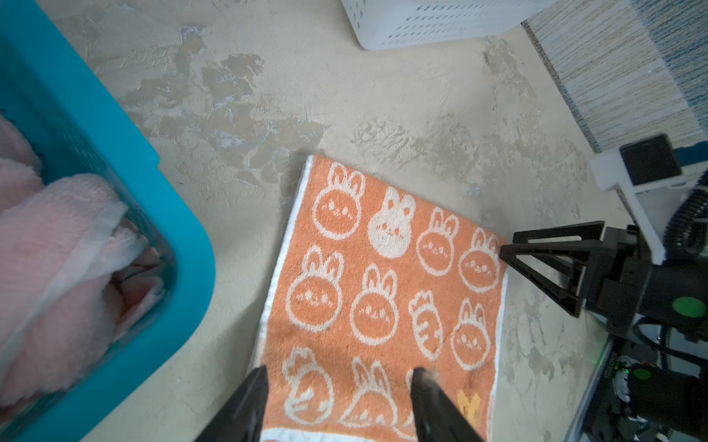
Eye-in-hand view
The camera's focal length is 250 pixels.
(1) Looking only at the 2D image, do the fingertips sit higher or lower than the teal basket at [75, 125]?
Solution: Lower.
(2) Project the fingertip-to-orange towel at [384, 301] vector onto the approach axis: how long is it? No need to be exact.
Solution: 12 cm.
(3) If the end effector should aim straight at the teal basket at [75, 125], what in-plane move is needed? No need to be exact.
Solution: 10 cm to the left, 7 cm up.
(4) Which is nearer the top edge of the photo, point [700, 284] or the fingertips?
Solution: Point [700, 284].
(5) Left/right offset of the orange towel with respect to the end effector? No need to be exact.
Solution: 5 cm to the right.
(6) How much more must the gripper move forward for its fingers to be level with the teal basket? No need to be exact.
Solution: 4 cm.
